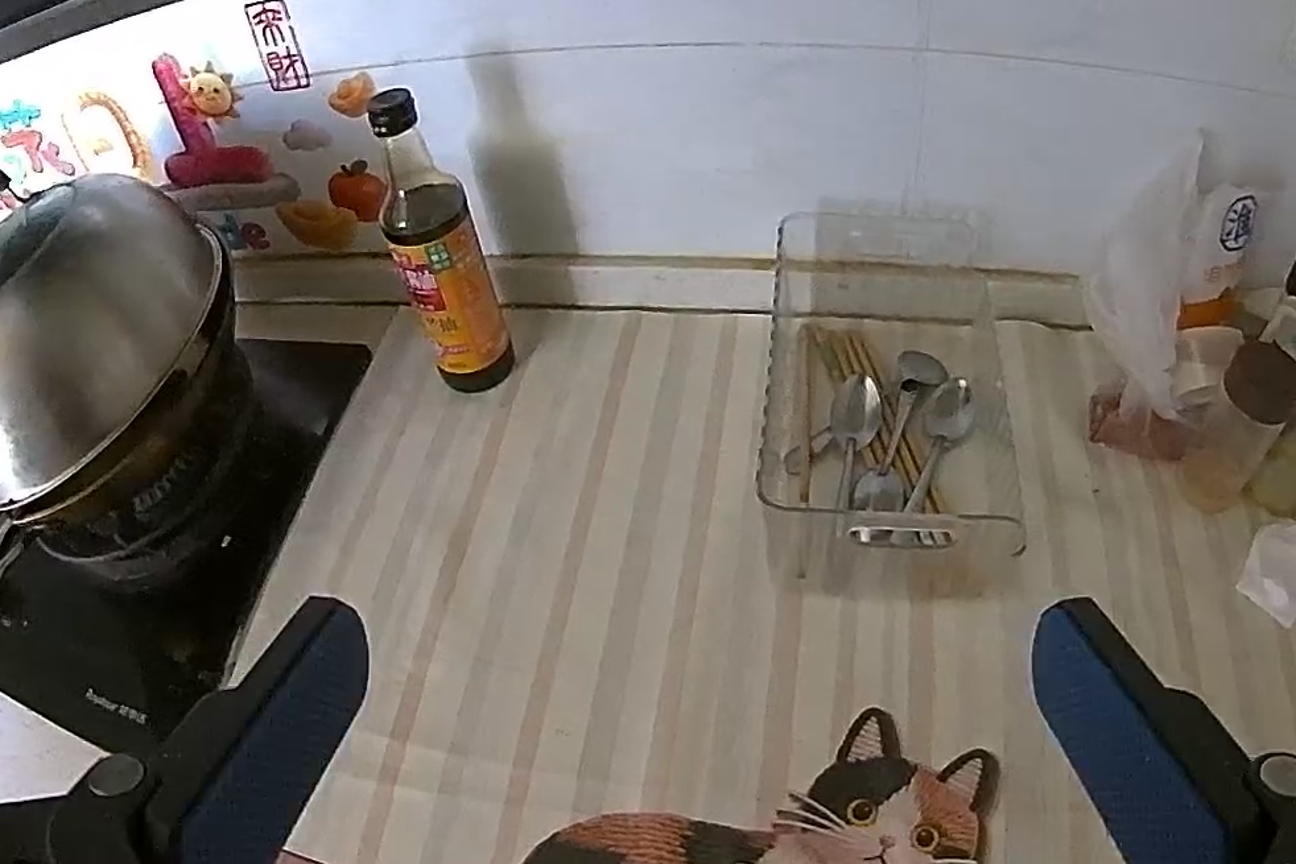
Q: From the camera's view, which side of the domed stainless-steel lidded wok should you push, left or right, to slide it away from the crumpled white tissue?
A: right
Q: To centre the white plastic bag seen at x=1172, y=264 in a zoomed-in view, which direction should the view window pan, left or right?
A: right
Q: To move the crumpled white tissue toward the middle of the image, do I slide it right or left?
A: left
